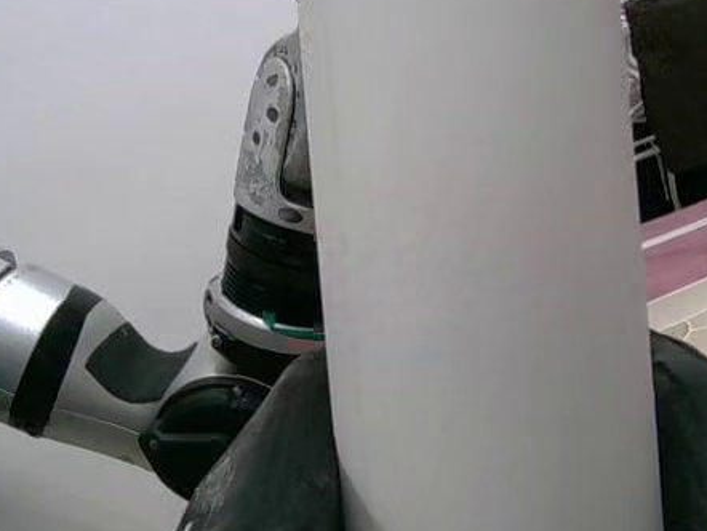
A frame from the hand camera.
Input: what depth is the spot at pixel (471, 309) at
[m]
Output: Depth: 0.061m.
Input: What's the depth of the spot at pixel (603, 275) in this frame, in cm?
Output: Around 6.1cm.
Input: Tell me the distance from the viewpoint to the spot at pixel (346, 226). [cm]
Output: Approximately 6.8cm.
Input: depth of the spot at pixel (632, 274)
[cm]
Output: The spot at pixel (632, 274) sits about 6.3cm away.
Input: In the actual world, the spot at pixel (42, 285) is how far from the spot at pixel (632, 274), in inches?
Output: I'd say 10.0in.
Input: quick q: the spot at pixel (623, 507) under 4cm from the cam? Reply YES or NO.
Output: NO
